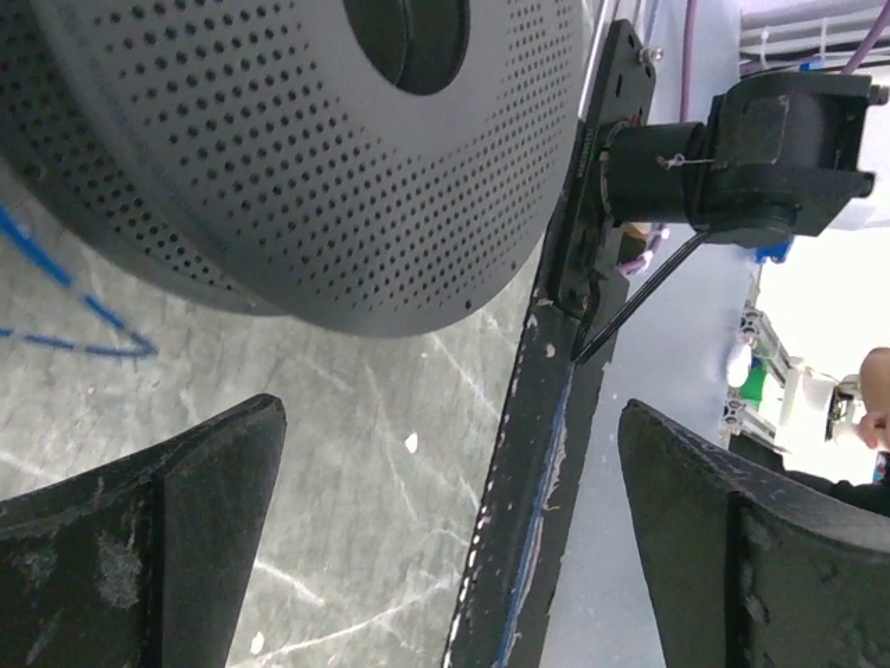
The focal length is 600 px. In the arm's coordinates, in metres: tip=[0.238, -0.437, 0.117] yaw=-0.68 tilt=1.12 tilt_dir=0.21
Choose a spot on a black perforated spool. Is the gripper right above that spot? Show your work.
Black perforated spool: pixel (362, 194)
Spot straight below the gripper: (228, 364)
Error right in the image: about 0.001 m
Error up in the image: about 0.054 m
Image right, in the arm's axes = (cos(yaw), sin(yaw)) = (cos(-0.68), sin(-0.68)) = (0.778, -0.629)
Image up, in the arm's axes = (-sin(yaw), cos(yaw)) = (0.629, 0.778)
Move = error right * image right + error up * image up = 0.001 * (0.778, -0.629) + 0.054 * (0.629, 0.778) = (0.035, 0.041) m
Target = tip + move = (0.238, -0.437) + (0.035, 0.041) = (0.273, -0.396) m
Length of the move = sqrt(0.035^2 + 0.041^2) = 0.054 m
Lined up (within 0.02 m)? 0.054 >= 0.02, so no
